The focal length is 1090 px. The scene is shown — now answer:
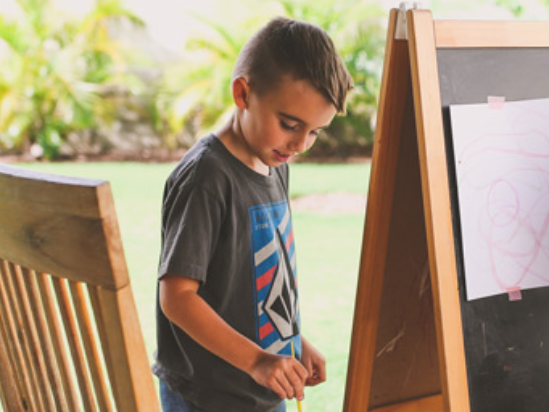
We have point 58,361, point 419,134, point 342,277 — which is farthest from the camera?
point 342,277

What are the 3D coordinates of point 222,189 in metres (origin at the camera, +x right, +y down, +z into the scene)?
(-0.10, -0.03, 2.06)

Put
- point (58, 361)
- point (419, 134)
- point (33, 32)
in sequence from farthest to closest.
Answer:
point (33, 32) > point (419, 134) > point (58, 361)

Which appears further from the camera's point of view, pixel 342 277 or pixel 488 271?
pixel 342 277

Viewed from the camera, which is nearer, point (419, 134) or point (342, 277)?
point (419, 134)

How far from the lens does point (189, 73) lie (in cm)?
1217

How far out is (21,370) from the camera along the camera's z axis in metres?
1.57

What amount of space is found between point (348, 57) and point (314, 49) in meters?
10.4

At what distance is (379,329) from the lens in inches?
86.6

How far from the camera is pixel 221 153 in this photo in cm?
210

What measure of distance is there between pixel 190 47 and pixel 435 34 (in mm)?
10410

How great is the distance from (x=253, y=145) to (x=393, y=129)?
27cm

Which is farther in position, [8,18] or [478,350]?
[8,18]

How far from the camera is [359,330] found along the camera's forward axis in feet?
6.80

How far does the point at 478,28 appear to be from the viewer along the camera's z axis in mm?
2127

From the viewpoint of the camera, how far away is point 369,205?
2058 millimetres

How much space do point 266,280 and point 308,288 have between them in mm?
4791

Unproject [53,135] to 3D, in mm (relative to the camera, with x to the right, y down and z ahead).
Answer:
(-2337, -743, 11927)

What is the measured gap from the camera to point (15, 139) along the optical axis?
467 inches

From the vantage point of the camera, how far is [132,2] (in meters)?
13.2

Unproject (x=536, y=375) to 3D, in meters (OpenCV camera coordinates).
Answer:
(0.54, 0.35, 2.21)

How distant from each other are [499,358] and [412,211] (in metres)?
0.34

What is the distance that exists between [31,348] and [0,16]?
36.1 feet
